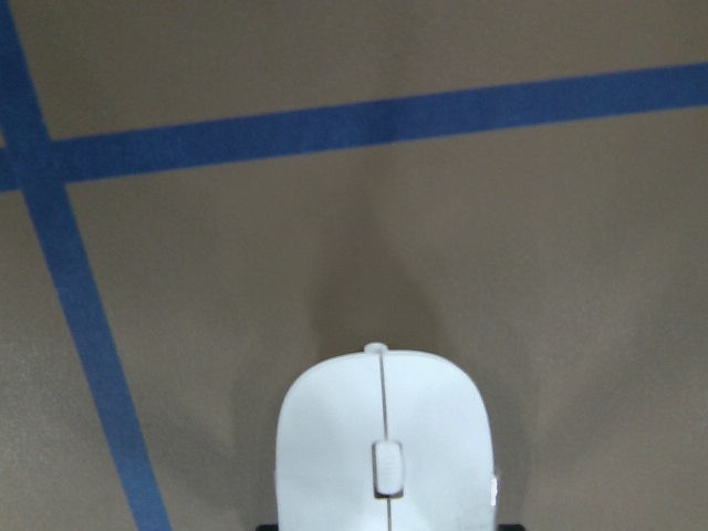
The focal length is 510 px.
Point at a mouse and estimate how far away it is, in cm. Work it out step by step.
Pixel: (384, 436)
Endpoints: (277, 436), (490, 436)
Size in pixels = 490 - 277 = 213 px
Physical size ≈ 5.3 cm
Distance = focal length × physical size / size in pixels = 510 × 5.3 / 213 = 12.7 cm
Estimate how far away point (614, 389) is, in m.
0.154
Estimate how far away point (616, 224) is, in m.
0.136
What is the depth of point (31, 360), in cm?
13.5
